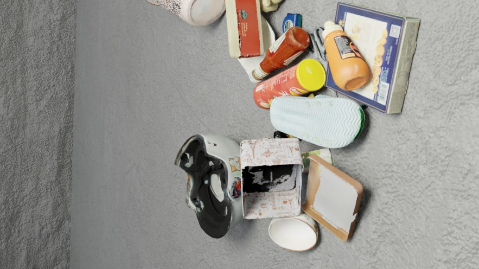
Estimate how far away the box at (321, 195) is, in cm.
104.8
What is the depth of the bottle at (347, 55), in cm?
94.4
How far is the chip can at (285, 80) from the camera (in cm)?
114.7
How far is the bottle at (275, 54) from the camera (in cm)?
116.3
